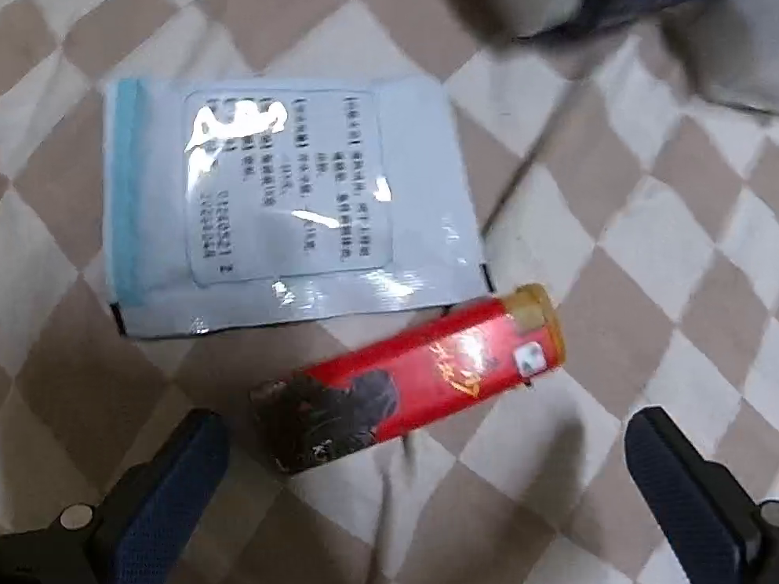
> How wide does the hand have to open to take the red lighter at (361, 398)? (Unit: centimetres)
About 2.3 centimetres, judging by the image.
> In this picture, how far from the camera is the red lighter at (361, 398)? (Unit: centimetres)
Roughly 10.9 centimetres.
